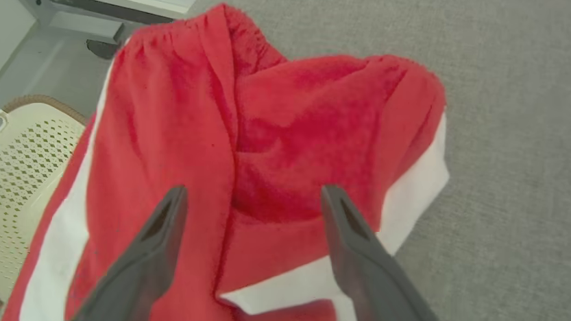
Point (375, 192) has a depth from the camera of 14.5 cm.
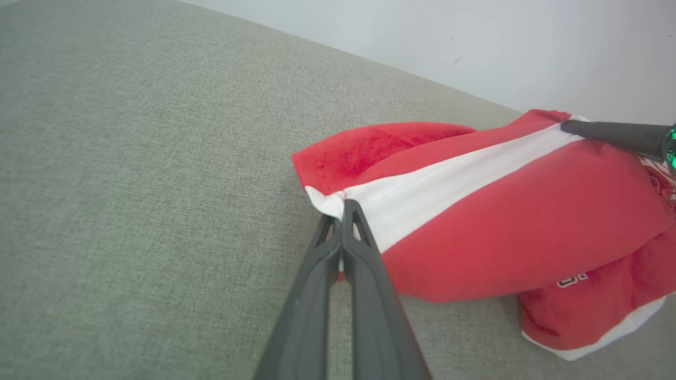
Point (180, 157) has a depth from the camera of 15.7 cm.
